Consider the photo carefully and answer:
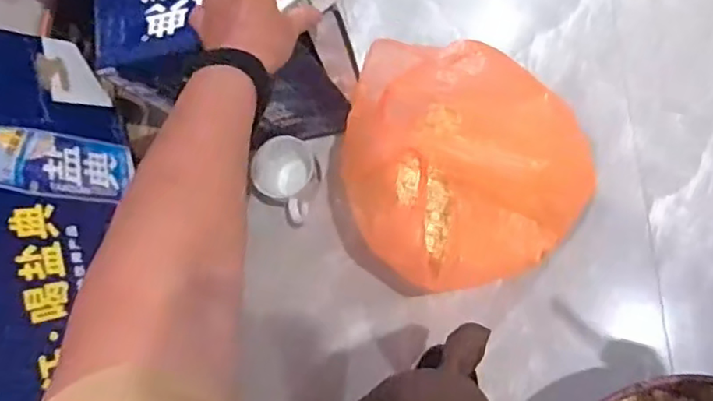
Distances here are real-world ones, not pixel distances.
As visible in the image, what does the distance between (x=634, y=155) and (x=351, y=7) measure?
1.630 feet

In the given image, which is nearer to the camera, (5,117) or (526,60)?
(5,117)

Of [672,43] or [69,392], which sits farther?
[672,43]

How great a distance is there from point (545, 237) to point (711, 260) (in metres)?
0.22

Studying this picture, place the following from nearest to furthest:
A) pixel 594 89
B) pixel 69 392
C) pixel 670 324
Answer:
pixel 69 392 → pixel 670 324 → pixel 594 89

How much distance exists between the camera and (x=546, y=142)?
29.08 inches

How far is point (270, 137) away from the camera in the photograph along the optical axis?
2.740 feet

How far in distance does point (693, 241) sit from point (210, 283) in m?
0.68

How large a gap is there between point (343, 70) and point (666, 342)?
0.55 m

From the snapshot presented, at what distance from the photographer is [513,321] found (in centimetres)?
80.4

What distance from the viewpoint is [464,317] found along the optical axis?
2.683 ft

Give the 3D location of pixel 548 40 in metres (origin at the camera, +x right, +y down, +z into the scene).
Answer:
(0.297, -0.245, 0.873)

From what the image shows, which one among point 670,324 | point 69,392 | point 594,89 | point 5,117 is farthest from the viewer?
point 594,89

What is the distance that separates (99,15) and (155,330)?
0.47m

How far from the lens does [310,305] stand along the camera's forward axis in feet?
2.77

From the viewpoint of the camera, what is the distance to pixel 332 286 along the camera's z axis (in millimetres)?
843

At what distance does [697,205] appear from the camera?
76.4 centimetres

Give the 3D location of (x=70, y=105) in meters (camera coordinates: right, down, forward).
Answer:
(-0.303, -0.107, 0.721)

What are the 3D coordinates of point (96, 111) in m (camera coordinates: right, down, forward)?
(-0.286, -0.104, 0.743)

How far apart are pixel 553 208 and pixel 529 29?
0.29 meters

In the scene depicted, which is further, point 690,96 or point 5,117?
point 690,96

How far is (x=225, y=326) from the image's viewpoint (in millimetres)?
322

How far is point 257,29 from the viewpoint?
49.2 cm
